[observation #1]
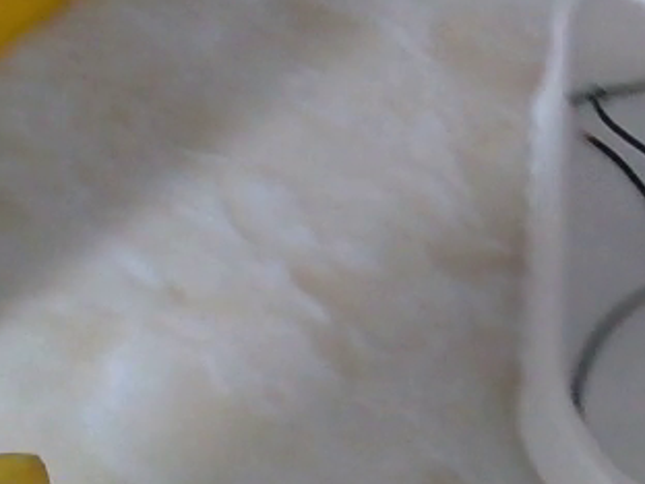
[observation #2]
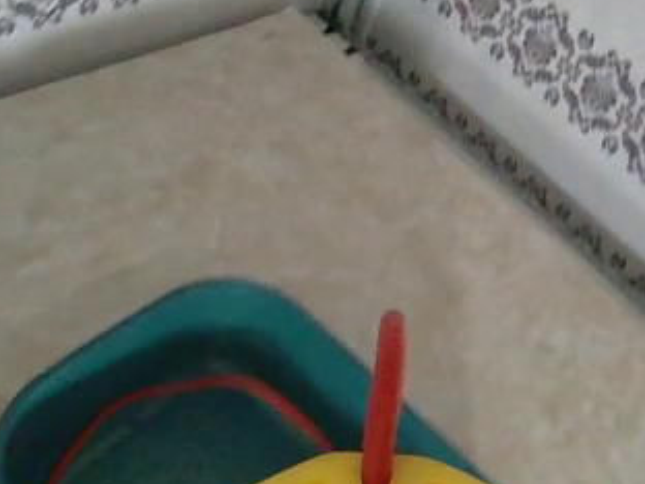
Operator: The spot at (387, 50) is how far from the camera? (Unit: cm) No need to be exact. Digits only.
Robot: 74
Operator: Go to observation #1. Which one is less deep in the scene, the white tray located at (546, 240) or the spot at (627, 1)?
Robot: white tray located at (546, 240)
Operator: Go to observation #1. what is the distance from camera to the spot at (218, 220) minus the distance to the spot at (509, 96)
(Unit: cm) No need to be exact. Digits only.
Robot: -6
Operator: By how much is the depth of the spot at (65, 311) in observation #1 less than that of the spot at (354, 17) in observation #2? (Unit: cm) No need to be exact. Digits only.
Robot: 42
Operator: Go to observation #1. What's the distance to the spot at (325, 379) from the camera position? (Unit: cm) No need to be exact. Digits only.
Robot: 31
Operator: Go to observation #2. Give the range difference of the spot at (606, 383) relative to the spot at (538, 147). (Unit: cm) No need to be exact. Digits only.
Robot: -14
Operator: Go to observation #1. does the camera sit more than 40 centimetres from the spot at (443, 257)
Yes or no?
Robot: No
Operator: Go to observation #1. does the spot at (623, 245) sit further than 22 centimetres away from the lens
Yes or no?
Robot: Yes
